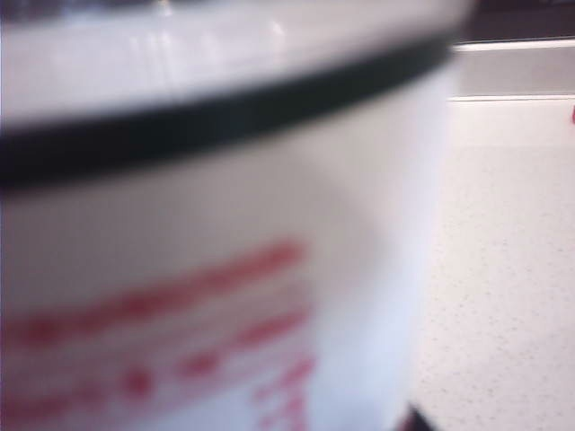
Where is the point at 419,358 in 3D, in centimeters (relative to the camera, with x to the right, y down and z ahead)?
(4.9, 5.6, 16.0)

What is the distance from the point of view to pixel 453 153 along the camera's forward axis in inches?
13.03

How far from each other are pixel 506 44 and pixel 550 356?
35.5 centimetres

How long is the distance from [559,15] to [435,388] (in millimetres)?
446

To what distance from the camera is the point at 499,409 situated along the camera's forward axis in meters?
0.139

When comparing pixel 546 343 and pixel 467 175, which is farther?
pixel 467 175

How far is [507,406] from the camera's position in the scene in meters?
0.140

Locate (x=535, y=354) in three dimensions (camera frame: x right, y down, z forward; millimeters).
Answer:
(93, 54, 157)

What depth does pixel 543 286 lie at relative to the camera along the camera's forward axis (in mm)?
189

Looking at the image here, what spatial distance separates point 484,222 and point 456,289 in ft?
0.220

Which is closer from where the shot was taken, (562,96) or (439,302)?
(439,302)

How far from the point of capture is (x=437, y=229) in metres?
0.237

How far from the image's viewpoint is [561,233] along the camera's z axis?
0.224 metres

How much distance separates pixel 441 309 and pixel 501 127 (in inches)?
10.09

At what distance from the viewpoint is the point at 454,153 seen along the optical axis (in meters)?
0.331

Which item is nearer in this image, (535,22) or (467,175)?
(467,175)

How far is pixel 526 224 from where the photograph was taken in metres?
0.234

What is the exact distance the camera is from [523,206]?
0.251m

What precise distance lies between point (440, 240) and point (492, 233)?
0.030 meters

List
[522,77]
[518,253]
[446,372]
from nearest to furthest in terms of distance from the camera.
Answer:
[446,372] < [518,253] < [522,77]

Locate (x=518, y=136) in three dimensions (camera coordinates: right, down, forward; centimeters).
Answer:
(19.3, -6.7, 35.0)

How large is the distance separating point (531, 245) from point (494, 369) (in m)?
0.092

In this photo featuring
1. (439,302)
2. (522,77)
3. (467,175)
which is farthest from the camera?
(522,77)
